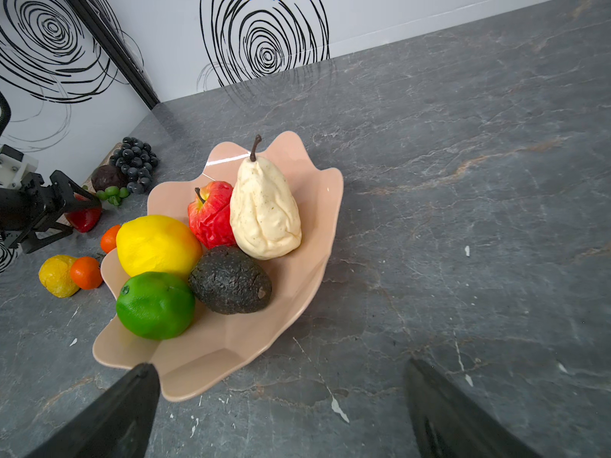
### distance from camera to the crumpled red apple at (x=209, y=214)? Round it.
9 inches

### What's the range from the camera to pixel (x=522, y=121)? Round it.
11 inches

### I'd like the distance from the camera to pixel (x=21, y=310). Round it.
14 inches

### So how far away from us is the beige pear at (x=264, y=210) in this picture? Round it.
8 inches

### Which of pixel (x=131, y=26) and the dark avocado at (x=229, y=279) is the camera farther from?
pixel (x=131, y=26)

### Distance from camera: which is greater, the yellow lemon at (x=157, y=245) or the shallow peach-pink scalloped fruit bowl at (x=231, y=353)?
the yellow lemon

### State how much farther from the camera pixel (x=38, y=94) is than pixel (x=398, y=108). Round it.
7 inches

### Work out how far pixel (x=283, y=239) is from the camera's viewpoint. Round it.
8 inches

